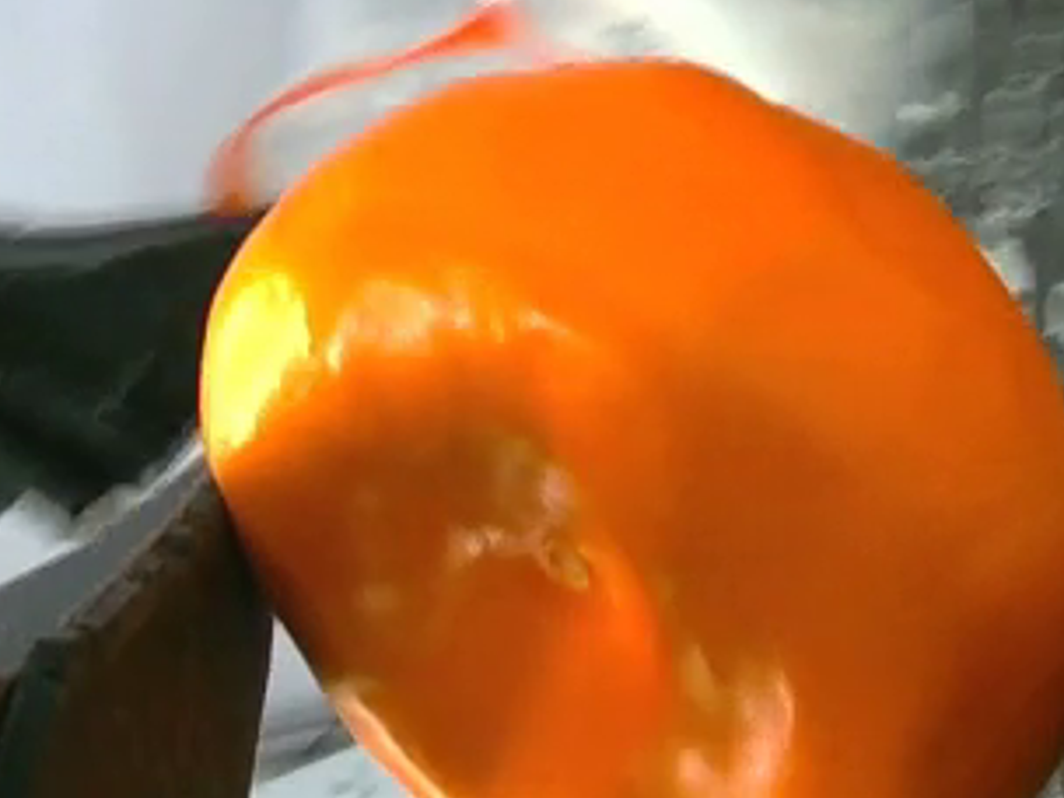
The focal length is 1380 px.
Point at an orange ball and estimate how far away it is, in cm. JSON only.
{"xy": [645, 449], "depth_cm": 9.8}
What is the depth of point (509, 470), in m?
0.103
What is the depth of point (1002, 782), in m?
0.105
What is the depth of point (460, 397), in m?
0.103
